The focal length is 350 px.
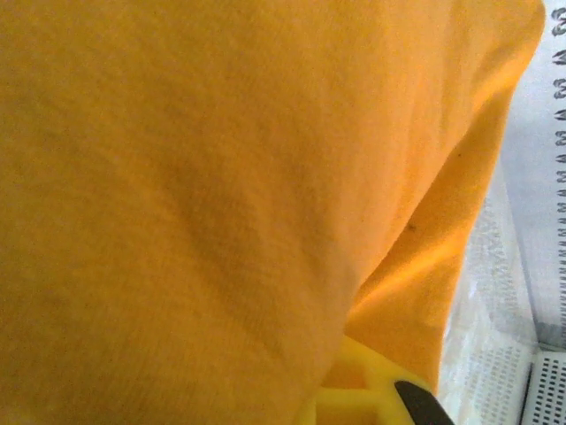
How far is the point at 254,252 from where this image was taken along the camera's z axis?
0.224ft

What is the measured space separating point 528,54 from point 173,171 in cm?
17.6

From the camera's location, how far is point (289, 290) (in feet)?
0.232

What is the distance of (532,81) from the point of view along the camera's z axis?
26.9cm

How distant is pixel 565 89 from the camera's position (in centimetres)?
26.6

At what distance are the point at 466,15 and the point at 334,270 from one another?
0.355 ft

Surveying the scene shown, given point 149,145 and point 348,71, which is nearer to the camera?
point 149,145

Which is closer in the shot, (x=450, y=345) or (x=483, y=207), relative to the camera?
(x=450, y=345)

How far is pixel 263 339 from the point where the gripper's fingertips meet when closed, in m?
0.029

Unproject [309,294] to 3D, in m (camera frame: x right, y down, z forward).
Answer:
(0.007, 0.017, 0.075)

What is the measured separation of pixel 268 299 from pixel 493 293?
364mm

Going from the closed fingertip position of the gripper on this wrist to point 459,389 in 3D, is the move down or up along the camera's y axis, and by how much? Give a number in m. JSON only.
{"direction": "down", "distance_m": 0.110}

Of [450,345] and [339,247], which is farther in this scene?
[450,345]

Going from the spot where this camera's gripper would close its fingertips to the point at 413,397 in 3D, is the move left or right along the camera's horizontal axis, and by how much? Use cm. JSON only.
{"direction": "right", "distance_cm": 2.2}

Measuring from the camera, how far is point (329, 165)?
79 mm

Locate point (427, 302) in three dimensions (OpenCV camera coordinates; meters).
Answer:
(0.057, 0.033, 0.131)

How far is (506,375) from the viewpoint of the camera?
461 millimetres

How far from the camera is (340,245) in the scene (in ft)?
0.273

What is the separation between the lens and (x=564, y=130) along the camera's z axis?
0.297 m

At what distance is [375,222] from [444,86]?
0.064 m

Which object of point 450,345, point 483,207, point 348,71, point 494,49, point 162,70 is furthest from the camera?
point 483,207

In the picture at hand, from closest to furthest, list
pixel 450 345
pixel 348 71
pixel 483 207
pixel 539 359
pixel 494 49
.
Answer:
pixel 348 71 < pixel 494 49 < pixel 450 345 < pixel 483 207 < pixel 539 359

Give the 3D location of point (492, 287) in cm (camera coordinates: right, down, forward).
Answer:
(21.2, 7.1, 34.0)

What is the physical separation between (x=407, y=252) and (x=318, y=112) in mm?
77

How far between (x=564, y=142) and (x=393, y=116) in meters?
0.314

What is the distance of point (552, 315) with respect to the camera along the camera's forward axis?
658 millimetres

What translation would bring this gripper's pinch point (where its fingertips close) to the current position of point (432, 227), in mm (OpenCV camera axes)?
(61, -30, 43)
